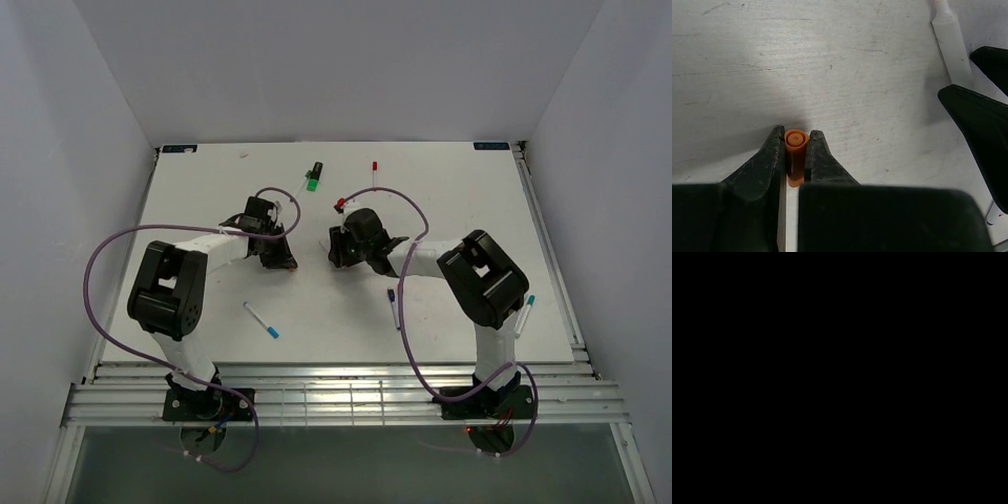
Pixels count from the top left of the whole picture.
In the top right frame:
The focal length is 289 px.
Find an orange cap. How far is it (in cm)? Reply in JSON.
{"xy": [795, 156], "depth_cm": 13.0}
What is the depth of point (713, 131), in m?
0.13
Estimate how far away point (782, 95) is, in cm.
14.0
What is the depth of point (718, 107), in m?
0.13
